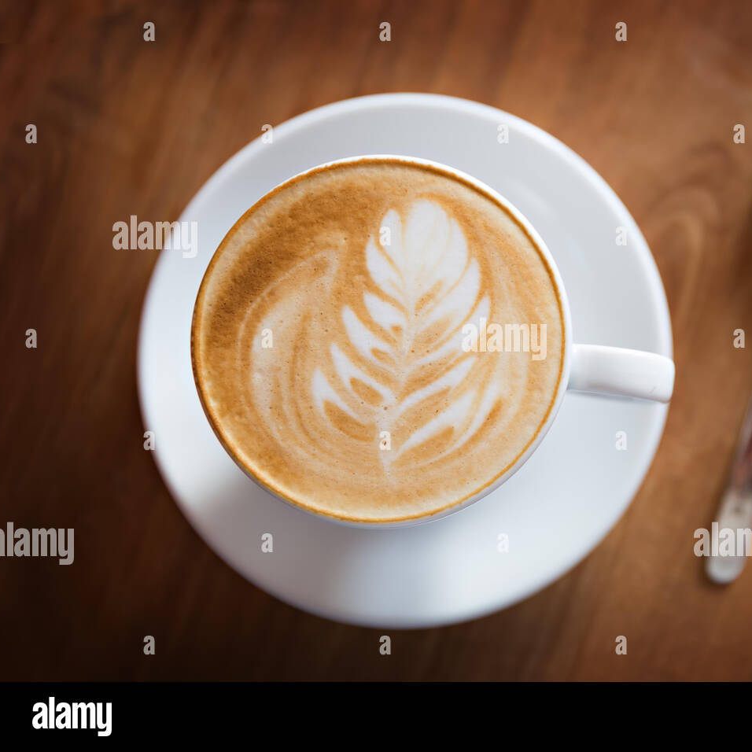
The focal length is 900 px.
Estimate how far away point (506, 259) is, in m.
0.23
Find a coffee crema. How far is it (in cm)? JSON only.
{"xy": [375, 342], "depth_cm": 22.6}
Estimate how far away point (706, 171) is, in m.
0.29
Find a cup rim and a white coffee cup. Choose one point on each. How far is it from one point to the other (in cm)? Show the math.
Cup rim: pixel (558, 387), depth: about 22.3 cm
White coffee cup: pixel (576, 359), depth: about 22.5 cm
Gap in the image plane: about 0.8 cm
Depth gap = 22.5 - 22.3 = 0.2 cm
Straight-line distance = sqrt(gap in the image plane^2 + depth gap^2) = sqrt(0.8^2 + 0.2^2) = 0.8 cm
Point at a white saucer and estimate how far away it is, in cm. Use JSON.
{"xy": [527, 499], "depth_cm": 25.6}
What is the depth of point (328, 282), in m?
0.23
